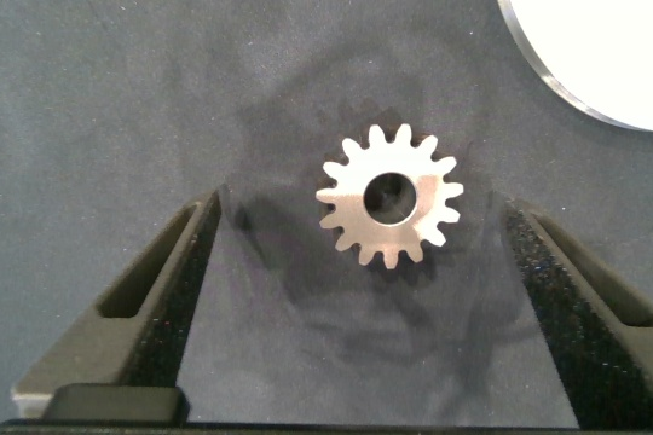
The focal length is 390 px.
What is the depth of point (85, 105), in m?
0.127
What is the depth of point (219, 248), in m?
0.139
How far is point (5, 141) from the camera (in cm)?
12.8
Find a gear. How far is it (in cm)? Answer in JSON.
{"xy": [389, 193], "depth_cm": 12.5}
